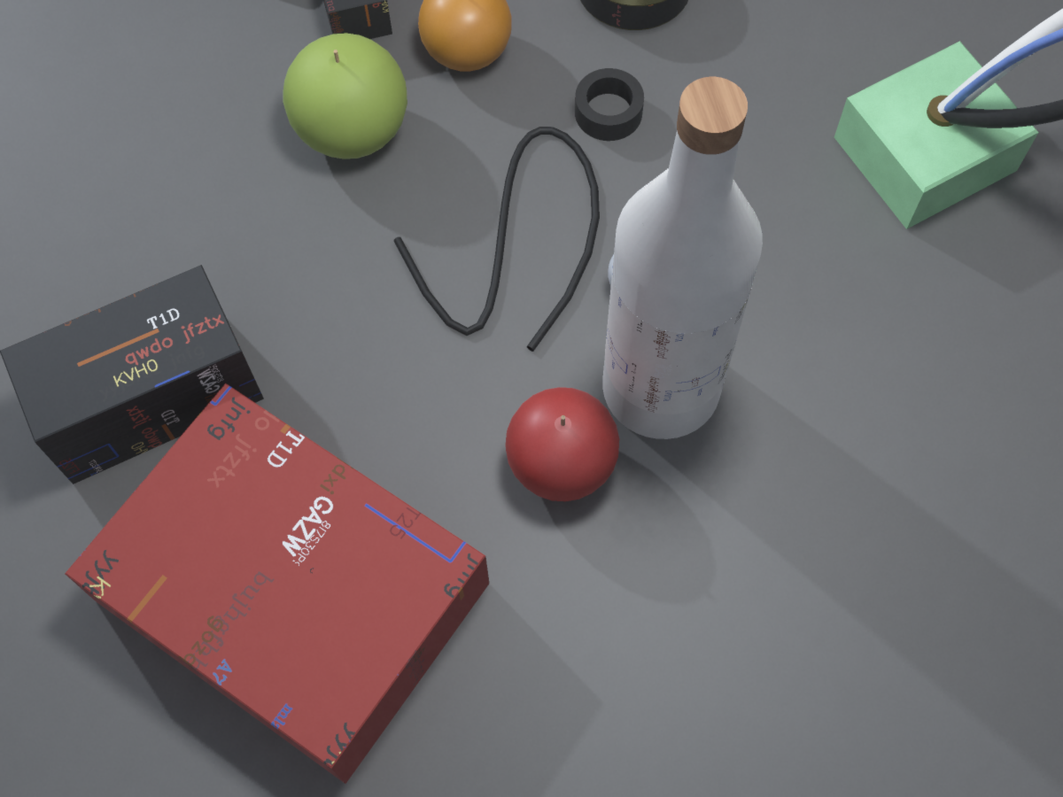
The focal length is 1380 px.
Q1. i need the depth for the bottle located at (682, 273)
A) 1.195 m
B) 0.688 m
A1. B

Q2. In this photo, does the box located at (127, 375) lie less than 0.4 m from the point the shot was taken from?
A) No
B) Yes
A2. A

Q3. I want the depth gap: how far behind pixel (156, 583) is pixel (860, 99)?
A) 0.034 m
B) 0.138 m
C) 0.086 m
D) 0.054 m
A3. B

Q4. Compute the norm of the vector from the box located at (127, 375) to the bottle located at (682, 273).
A) 0.196 m
B) 0.341 m
A4. B

Q5. Quick one: depth of pixel (924, 3)?
A) 1.005 m
B) 1.779 m
C) 3.148 m
D) 0.568 m
A5. A

Q6. What's the z-distance of pixel (703, 751) from the camera?
A) 0.792 m
B) 0.561 m
A6. A

